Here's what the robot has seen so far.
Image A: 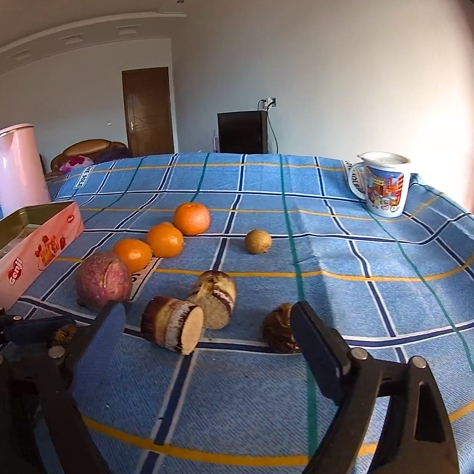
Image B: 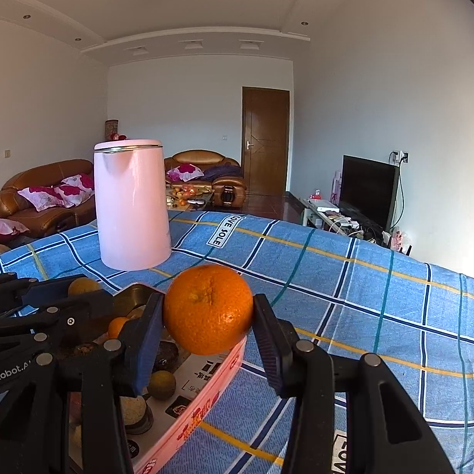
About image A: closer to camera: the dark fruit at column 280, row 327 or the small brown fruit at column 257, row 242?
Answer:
dark fruit
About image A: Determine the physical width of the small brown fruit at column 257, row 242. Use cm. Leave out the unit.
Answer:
2.9
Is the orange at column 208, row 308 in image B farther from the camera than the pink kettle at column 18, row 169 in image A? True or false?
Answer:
false
